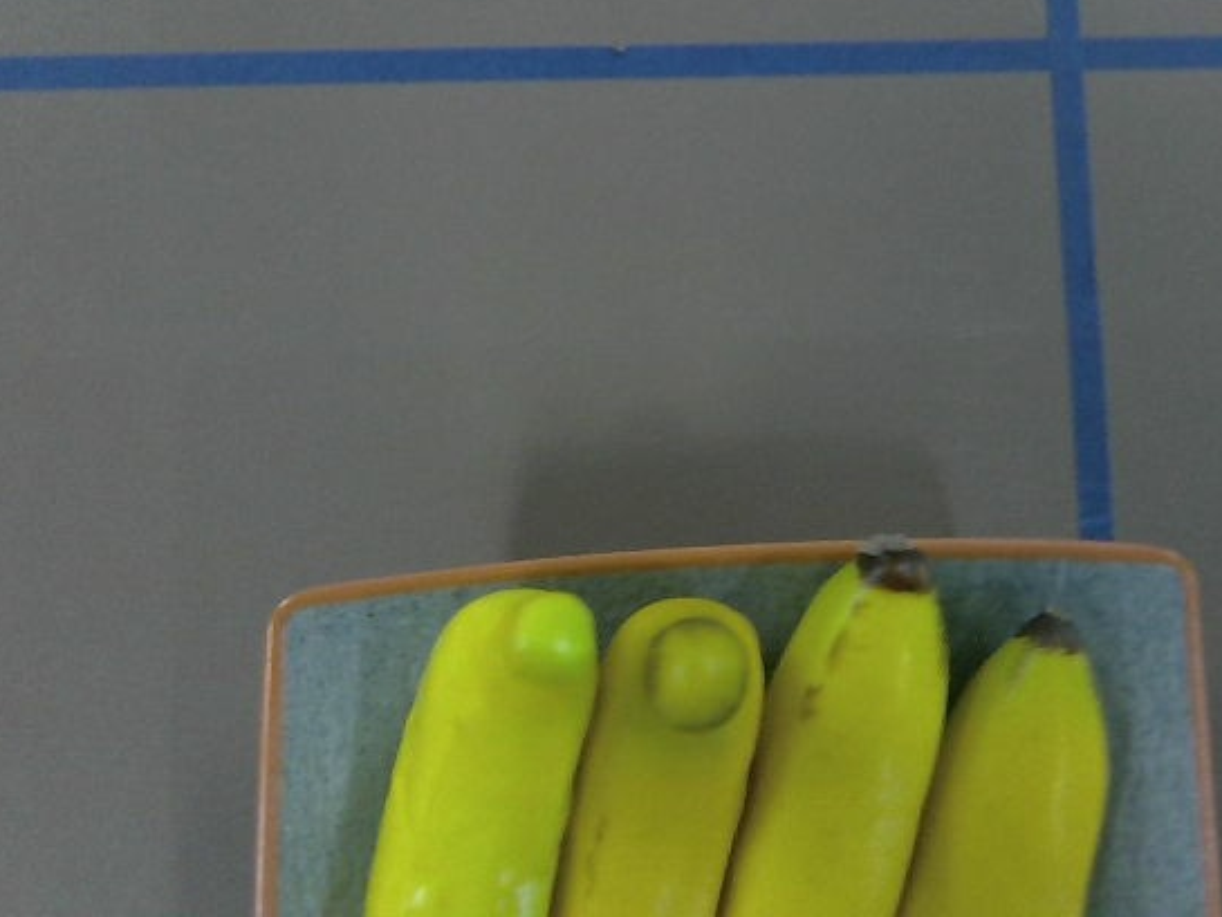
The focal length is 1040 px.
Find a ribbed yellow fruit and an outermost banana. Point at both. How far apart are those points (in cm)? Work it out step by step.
Ribbed yellow fruit: pixel (669, 749), depth: about 21.3 cm
Outermost banana: pixel (480, 792), depth: about 20.5 cm
Offset in the image plane: about 3.7 cm
Depth offset = 21.3 - 20.5 = 0.8 cm
Straight-line distance = sqrt(offset in the image plane^2 + depth offset^2) = sqrt(3.7^2 + 0.8^2) = 3.8 cm
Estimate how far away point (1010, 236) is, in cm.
31.1
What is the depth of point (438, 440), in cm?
29.6
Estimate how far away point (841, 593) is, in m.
0.221
